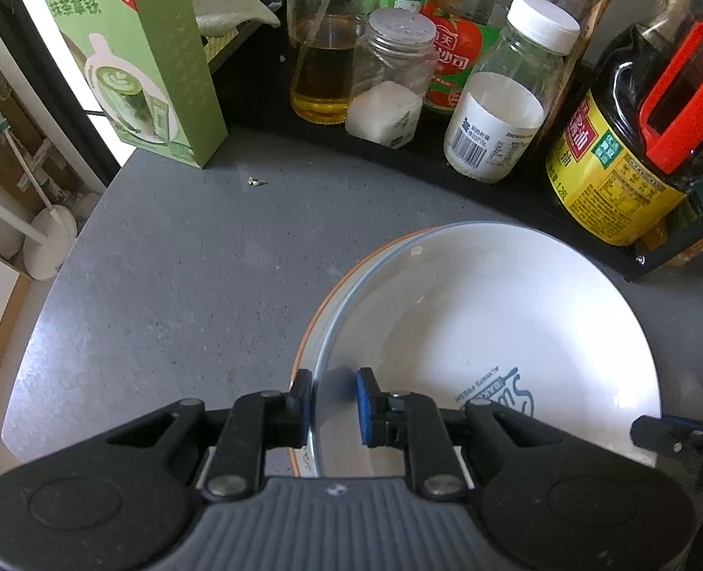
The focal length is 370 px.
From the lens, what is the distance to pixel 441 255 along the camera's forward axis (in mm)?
187

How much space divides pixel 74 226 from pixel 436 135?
4.166 feet

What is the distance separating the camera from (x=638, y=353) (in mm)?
168

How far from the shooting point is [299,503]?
5.5cm

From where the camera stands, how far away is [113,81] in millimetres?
172

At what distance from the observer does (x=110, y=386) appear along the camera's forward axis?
19.0cm

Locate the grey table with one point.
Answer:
(166, 281)

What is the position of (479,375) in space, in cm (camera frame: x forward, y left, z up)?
(19.0, -7.0, -4.9)

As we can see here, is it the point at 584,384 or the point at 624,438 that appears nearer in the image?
the point at 624,438

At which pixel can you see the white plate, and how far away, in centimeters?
[488, 326], 19.8 centimeters

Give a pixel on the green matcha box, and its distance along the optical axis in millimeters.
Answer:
[151, 63], 149 millimeters

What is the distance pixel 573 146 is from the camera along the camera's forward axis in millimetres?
201

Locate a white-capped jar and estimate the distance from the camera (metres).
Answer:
(503, 107), 0.191 metres

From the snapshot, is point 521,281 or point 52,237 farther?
point 52,237

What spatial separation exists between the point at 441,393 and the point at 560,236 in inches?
6.05

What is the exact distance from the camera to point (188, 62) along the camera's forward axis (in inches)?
6.70

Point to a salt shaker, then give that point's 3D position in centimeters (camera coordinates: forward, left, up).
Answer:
[389,83], at (19.2, -2.3, 11.8)

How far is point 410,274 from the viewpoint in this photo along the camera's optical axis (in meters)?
0.183

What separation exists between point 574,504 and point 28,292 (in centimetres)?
152.2

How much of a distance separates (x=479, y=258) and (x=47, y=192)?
1.355 metres

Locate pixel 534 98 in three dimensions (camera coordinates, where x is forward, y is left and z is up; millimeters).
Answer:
(183, -112, 112)
